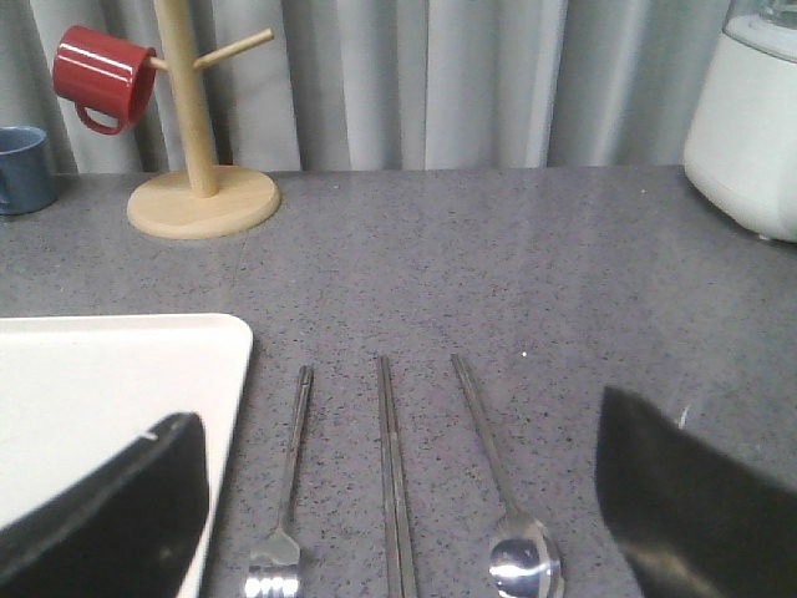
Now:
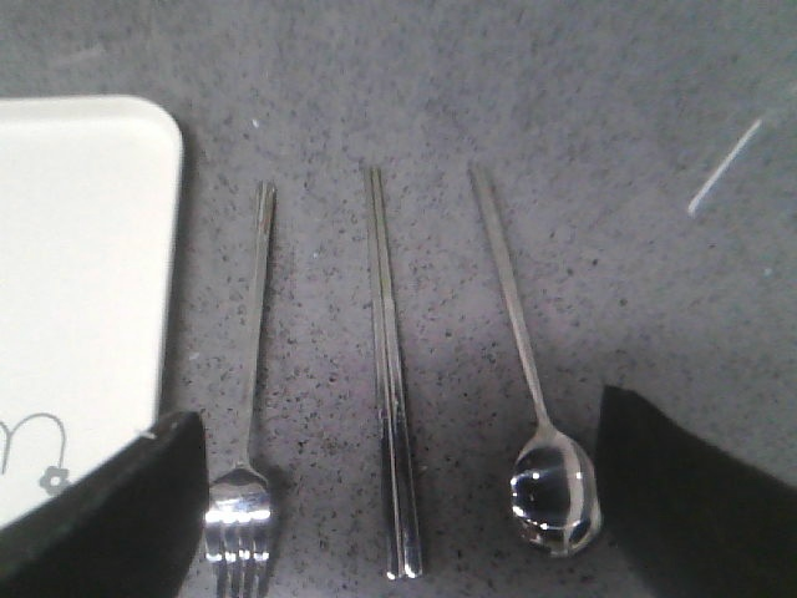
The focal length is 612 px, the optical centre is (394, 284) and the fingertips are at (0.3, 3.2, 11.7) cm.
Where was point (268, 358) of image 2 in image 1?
[301, 473]
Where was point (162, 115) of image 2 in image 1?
[241, 323]
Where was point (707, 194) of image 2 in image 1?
[625, 374]
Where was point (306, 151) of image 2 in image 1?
[336, 348]
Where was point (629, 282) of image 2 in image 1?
[572, 426]
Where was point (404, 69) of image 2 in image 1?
[405, 303]
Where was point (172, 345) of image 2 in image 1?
[230, 465]
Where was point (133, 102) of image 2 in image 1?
[221, 316]
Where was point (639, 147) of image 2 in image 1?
[572, 347]
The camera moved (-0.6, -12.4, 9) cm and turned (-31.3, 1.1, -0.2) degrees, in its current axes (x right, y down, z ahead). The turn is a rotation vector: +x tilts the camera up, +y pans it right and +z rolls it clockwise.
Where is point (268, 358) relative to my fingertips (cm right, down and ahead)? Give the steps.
In image 1: (301, 473)
Lens distortion: small
Without the rotation = (301, 473) rotated by (31.3, -1.1, 0.2) degrees = (290, 130)
Disparity in y = 130 - 358 = -228 px
Pixels from centre = 130 - 284 = -154 px
Depth = (focal length * move down - pixels from centre * move ahead) / disparity = (612 * (-12.4) - (-154) * 9) / (-228) = (-7588.8 - (-1386)) / (-228) = -6202.8 / (-228) = 27.2 cm
Right of the camera = (x - centre x) * depth / focal length = (268 - 394) * 27.2 / 612 = -5.6 cm
Down from the camera = (y - centre y) * depth / focal length = (358 - 284) * 27.2 / 612 = 3.3 cm
From the fingertips = (right, down, depth) - fingertips = (-5.6, 3.3, 27.2) - (0.3, 3.2, 11.7) = (-5.9, 0.1, 15.5) cm
Between the fingers? no
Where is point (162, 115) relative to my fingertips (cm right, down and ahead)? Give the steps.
In image 1: (241, 323)
Lens distortion: small
Without the rotation = (241, 323) rotated by (31.3, -1.1, 0.2) degrees = (208, -38)
Disparity in y = -38 - 115 = -153 px
Pixels from centre = -38 - 284 = -322 px
Depth = (focal length * move down - pixels from centre * move ahead) / disparity = (612 * (-12.4) - (-322) * 9) / (-153) = (-7588.8 - (-2898)) / (-153) = -4690.8 / (-153) = 30.7 cm
Right of the camera = (x - centre x) * depth / focal length = (162 - 394) * 30.7 / 612 = -11.6 cm
Down from the camera = (y - centre y) * depth / focal length = (115 - 284) * 30.7 / 612 = -8.5 cm
From the fingertips = (right, down, depth) - fingertips = (-11.6, -8.5, 30.7) - (0.3, 3.2, 11.7) = (-11.9, -11.7, 19.0) cm
Between the fingers? no
